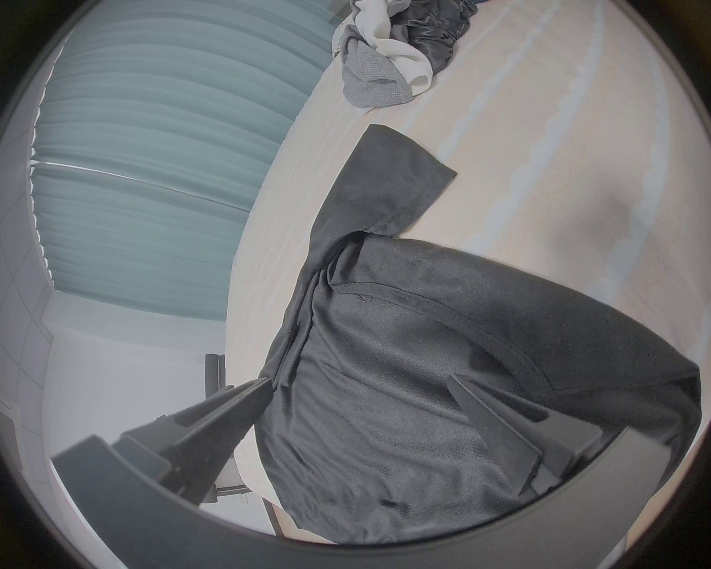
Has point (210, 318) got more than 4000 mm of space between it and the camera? No.
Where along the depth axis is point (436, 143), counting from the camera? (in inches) Somewhere near 5.7 in.
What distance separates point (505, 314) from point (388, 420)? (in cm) approx 11.5 cm
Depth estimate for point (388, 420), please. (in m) 0.130 m, roughly.
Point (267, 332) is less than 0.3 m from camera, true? No.
